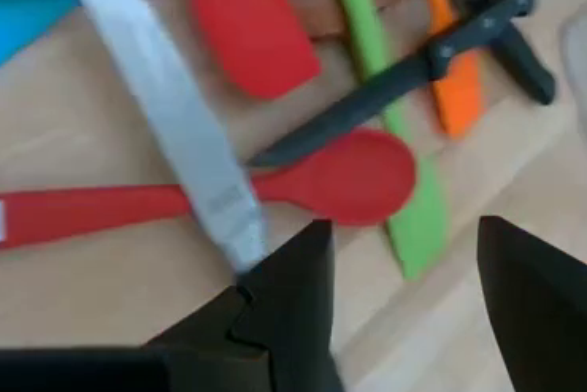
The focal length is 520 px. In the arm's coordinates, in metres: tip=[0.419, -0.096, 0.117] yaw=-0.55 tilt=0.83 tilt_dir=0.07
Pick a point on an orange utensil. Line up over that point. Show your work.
Orange utensil: at (438, 13)
Spot straight below the gripper: (195, 217)
Gap right in the image ≈ 0.127 m
Gap up in the image ≈ 0.103 m
Image right, in the arm's axes = (cos(yaw), sin(yaw)) = (cos(-0.55), sin(-0.55)) = (0.853, -0.523)
Image up, in the arm's axes = (-sin(yaw), cos(yaw)) = (0.523, 0.853)
Move = gap right × image right + gap up × image up = 0.127 × (0.853, -0.523) + 0.103 × (0.523, 0.853) = (0.162, 0.021) m
Goal = tip + move = (0.419, -0.096) + (0.162, 0.021) = (0.581, -0.075) m
Distance to move = √(0.162² + 0.021²) = 0.163 m
Lined up before moving (within 0.02 m)? 0.163 ≥ 0.02, so no
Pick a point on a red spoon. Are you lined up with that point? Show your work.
Red spoon: at (145, 196)
Spot straight below the gripper: (195, 217)
Gap right in the image ≈ -0.016 m
Gap up in the image ≈ 0.008 m
Image right, in the arm's axes = (cos(yaw), sin(yaw)) = (cos(-0.55), sin(-0.55)) = (0.853, -0.523)
Image up, in the arm's axes = (-sin(yaw), cos(yaw)) = (0.523, 0.853)
Move = gap right × image right + gap up × image up = -0.016 × (0.853, -0.523) + 0.008 × (0.523, 0.853) = (-0.009, 0.015) m
Goal = tip + move = (0.419, -0.096) + (-0.009, 0.015) = (0.410, -0.081) m
Distance to move = √((-0.009)² + 0.015²) = 0.017 m
Lined up (within 0.02 m)? 0.017 < 0.02, so yes
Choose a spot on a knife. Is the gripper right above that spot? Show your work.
Knife: at (168, 124)
Spot straight below the gripper: (195, 217)
Gap right in the image ≈ -0.011 m
Gap up in the image ≈ 0.033 m
Image right, in the arm's axes = (cos(yaw), sin(yaw)) = (cos(-0.55), sin(-0.55)) = (0.853, -0.523)
Image up, in the arm's axes = (-sin(yaw), cos(yaw)) = (0.523, 0.853)
Move = gap right × image right + gap up × image up = -0.011 × (0.853, -0.523) + 0.033 × (0.523, 0.853) = (0.008, 0.034) m
Goal = tip + move = (0.419, -0.096) + (0.008, 0.034) = (0.427, -0.062) m
Distance to move = √(0.008² + 0.034²) = 0.035 m
Lined up (within 0.02 m)? 0.035 ≥ 0.02, so no
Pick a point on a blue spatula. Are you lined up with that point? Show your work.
Blue spatula: at (2, 5)
Spot straight below the gripper: (195, 217)
Gap right in the image ≈ -0.060 m
Gap up in the image ≈ 0.069 m
Image right, in the arm's axes = (cos(yaw), sin(yaw)) = (cos(-0.55), sin(-0.55)) = (0.853, -0.523)
Image up, in the arm's axes = (-sin(yaw), cos(yaw)) = (0.523, 0.853)
Move = gap right × image right + gap up × image up = -0.060 × (0.853, -0.523) + 0.069 × (0.523, 0.853) = (-0.015, 0.090) m
Goal = tip + move = (0.419, -0.096) + (-0.015, 0.090) = (0.404, -0.006) m
Distance to move = √((-0.015)² + 0.090²) = 0.091 m
Lined up (within 0.02 m)? 0.091 ≥ 0.02, so no
